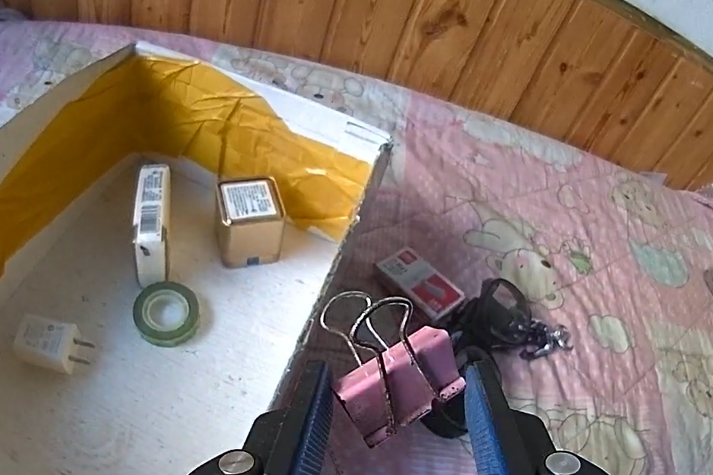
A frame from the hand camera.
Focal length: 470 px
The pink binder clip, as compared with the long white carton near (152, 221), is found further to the right in the image.
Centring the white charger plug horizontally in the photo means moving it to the right.
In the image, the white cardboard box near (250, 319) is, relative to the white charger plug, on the right.
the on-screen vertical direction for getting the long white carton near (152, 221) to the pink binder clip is down
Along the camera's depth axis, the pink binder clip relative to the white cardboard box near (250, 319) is closer.
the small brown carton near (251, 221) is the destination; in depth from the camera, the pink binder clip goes farther
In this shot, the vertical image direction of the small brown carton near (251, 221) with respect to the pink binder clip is up.
